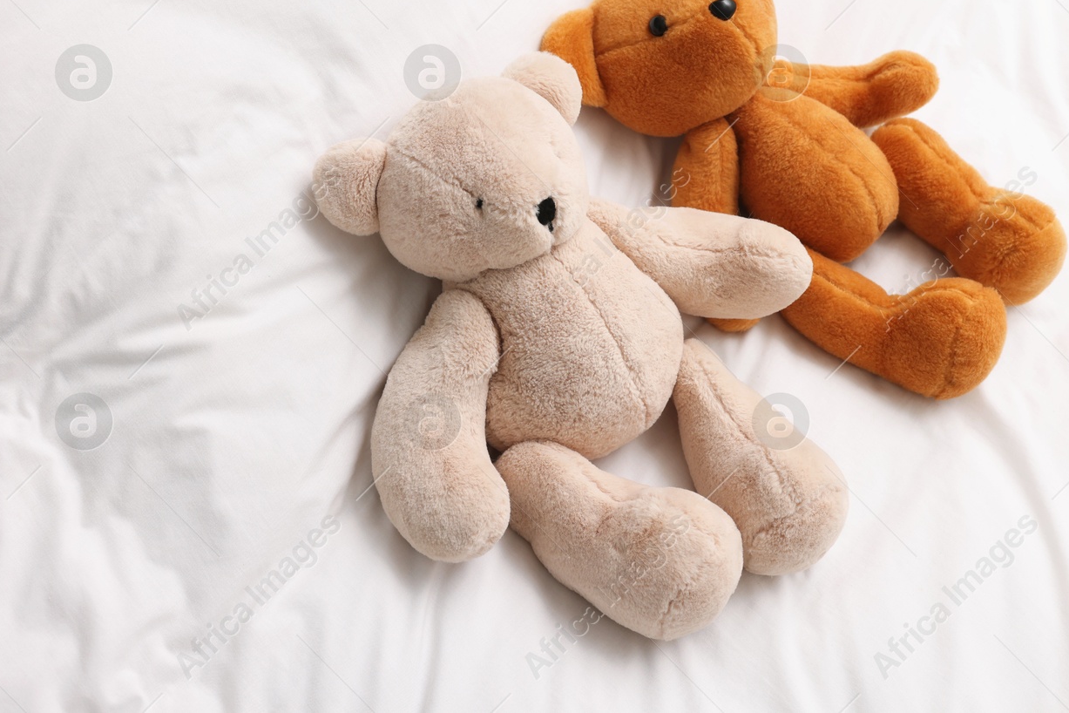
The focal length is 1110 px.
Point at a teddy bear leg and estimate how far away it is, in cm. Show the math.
Position in the image: (625, 539)
Edge pixels: (496, 466), (727, 600)
Apparent span = √((727 - 496)² + (600 - 466)²) = 267 px
Physical span ≈ 14.8 cm
Depth = focal length · physical span / apparent span = 1110 · 14.8 / 267 = 61.5 cm
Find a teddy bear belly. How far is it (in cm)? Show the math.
Position in the image: (578, 348)
Edge pixels: (562, 443), (600, 231)
Apparent span = √((600 - 562)² + (443 - 231)²) = 215 px
Physical span ≈ 12.5 cm
Depth = focal length · physical span / apparent span = 1110 · 12.5 / 215 = 64.5 cm
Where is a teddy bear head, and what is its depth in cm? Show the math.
Position in the image: (468, 175)
Edge pixels: (334, 222), (571, 136)
Apparent span = √((571 - 334)² + (222 - 136)²) = 252 px
Physical span ≈ 14.1 cm
Depth = focal length · physical span / apparent span = 1110 · 14.1 / 252 = 62.1 cm
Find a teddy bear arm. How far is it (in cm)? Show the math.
Position in the image: (440, 434)
Edge pixels: (440, 560), (446, 292)
Apparent span = √((446 - 440)² + (560 - 292)²) = 268 px
Physical span ≈ 14.8 cm
Depth = focal length · physical span / apparent span = 1110 · 14.8 / 268 = 61.3 cm
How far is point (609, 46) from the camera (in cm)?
72.6
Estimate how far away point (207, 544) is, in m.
0.587
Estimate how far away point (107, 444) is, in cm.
58.2
